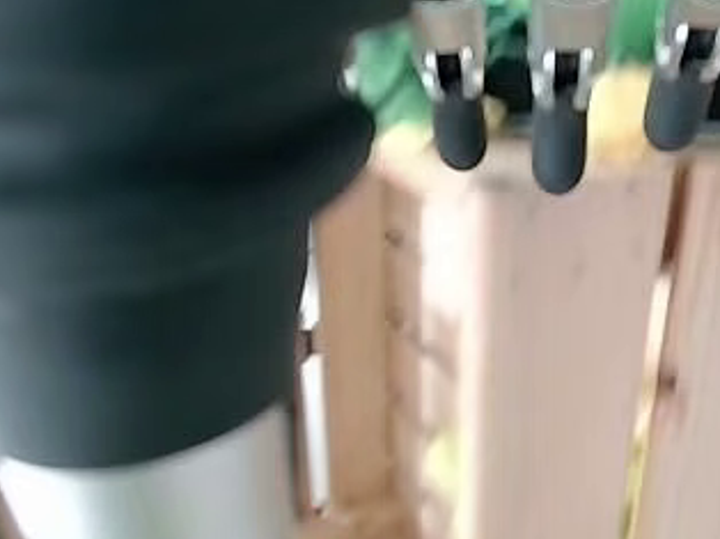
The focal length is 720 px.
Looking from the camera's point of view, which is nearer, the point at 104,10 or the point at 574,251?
the point at 104,10

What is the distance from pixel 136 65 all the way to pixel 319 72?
16mm

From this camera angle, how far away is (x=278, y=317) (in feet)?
0.254

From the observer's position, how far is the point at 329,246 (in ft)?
2.239

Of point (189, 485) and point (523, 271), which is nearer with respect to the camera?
point (189, 485)

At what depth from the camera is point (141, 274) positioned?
0.067 metres

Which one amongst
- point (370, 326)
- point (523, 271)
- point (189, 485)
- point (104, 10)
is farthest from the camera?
point (370, 326)

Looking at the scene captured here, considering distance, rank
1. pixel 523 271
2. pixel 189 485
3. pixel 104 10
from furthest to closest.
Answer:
pixel 523 271 → pixel 189 485 → pixel 104 10

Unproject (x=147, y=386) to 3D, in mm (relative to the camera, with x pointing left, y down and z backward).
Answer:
(20, 11, -73)

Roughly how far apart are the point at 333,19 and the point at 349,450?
720 mm

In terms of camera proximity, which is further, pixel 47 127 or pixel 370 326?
pixel 370 326

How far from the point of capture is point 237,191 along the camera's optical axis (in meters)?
0.067

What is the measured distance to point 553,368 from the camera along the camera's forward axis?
0.217 meters

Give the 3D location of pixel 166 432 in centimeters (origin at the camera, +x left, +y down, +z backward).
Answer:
(1.9, 1.7, -7.5)

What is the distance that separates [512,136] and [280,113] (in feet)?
0.529

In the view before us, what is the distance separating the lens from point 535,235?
7.88 inches

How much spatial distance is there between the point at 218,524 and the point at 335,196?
0.039 m

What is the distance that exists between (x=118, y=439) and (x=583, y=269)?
16.6cm

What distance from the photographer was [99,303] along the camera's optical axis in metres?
0.068

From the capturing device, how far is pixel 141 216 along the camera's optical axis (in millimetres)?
64

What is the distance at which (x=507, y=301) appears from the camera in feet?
0.662

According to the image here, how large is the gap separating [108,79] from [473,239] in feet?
0.478

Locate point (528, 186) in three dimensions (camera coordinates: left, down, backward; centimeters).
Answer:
(-4.6, -2.3, -19.6)
